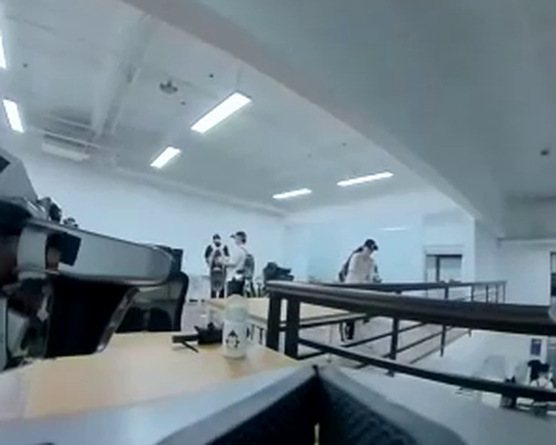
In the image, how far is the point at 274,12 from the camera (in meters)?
1.334

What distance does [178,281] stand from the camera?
176.2 cm

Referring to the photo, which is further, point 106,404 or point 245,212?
point 245,212

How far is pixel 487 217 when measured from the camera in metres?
4.127

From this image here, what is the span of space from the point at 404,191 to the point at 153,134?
5.329 metres

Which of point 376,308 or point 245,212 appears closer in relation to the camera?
point 376,308

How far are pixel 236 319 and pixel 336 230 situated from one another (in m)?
5.237

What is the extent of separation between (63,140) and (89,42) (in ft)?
8.996

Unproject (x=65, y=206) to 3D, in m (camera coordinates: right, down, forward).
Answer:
(-4.155, -0.309, 5.001)

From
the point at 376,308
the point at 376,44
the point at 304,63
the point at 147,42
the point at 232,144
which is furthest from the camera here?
the point at 232,144

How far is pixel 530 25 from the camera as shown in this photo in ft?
5.888

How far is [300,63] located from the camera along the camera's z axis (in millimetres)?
1443

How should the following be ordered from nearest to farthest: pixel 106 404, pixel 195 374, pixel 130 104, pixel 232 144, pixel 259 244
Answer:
pixel 106 404
pixel 195 374
pixel 130 104
pixel 232 144
pixel 259 244

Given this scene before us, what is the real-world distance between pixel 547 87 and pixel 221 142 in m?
5.673

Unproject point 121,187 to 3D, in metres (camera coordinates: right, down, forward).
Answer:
(-3.290, -0.722, 5.697)

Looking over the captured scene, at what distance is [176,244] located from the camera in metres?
6.215

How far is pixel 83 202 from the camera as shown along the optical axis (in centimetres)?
523.1

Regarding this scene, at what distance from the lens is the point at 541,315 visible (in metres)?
0.510

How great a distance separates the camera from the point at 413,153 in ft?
7.448

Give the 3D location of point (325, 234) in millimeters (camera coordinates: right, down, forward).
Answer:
(1031, 272, 6161)

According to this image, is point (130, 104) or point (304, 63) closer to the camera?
point (304, 63)

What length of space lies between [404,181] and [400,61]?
11.709 feet

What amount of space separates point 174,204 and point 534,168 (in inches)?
302.06
